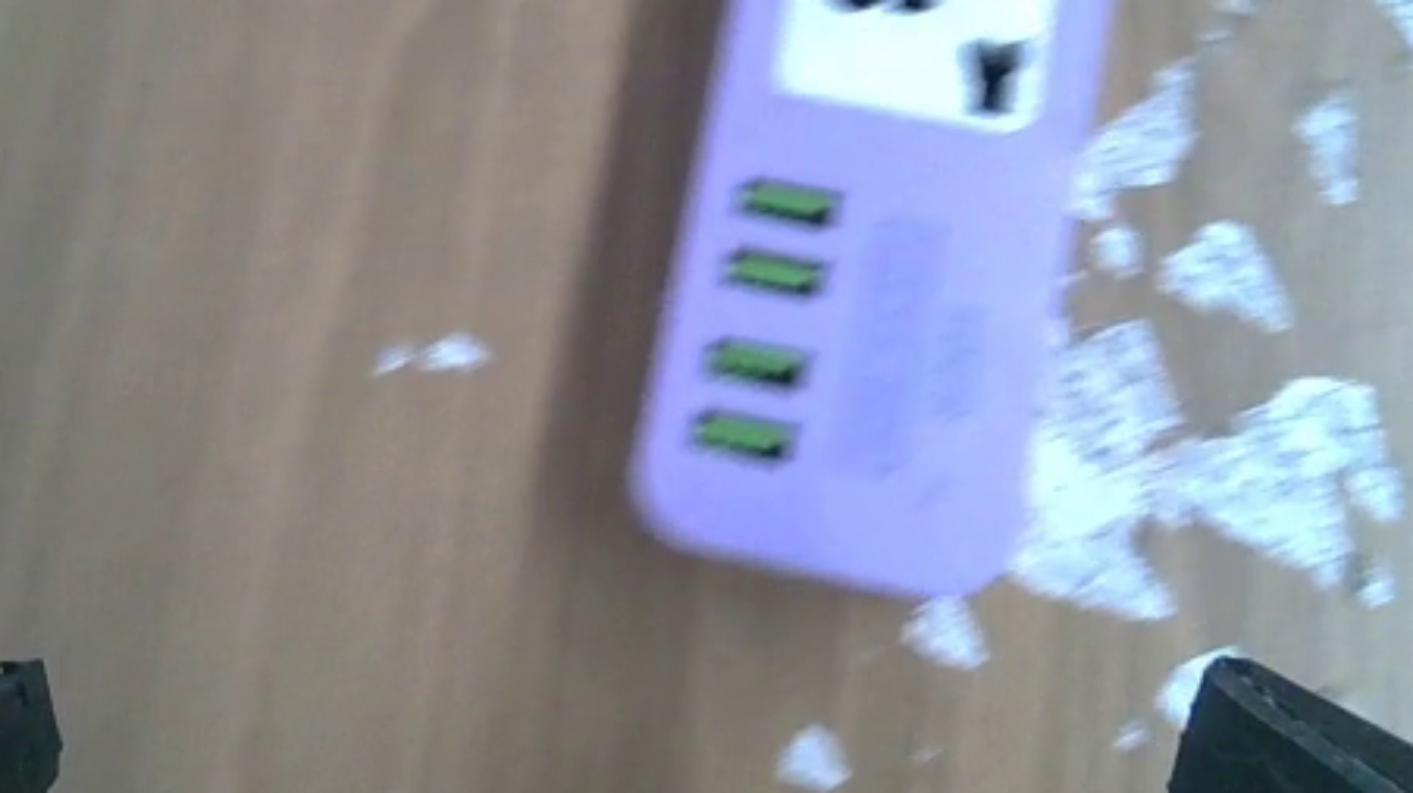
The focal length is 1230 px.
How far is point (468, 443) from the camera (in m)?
0.199
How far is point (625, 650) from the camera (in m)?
0.188
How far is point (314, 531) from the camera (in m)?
0.201
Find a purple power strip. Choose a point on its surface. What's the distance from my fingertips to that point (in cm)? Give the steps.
Where the fingertips would meet: pixel (609, 748), depth ≈ 9.5 cm
Purple power strip: pixel (872, 249), depth ≈ 16.0 cm
Ahead = object depth − fingertip depth = 16.0 − 9.5 = 6.5 cm
Right of the fingertips ≈ 3.5 cm
Down from the fingertips ≈ -4.2 cm
Distance = √(ahead² + right² + down²) = √(6.5² + 3.5² + (-4.2)²) = 8.5 cm
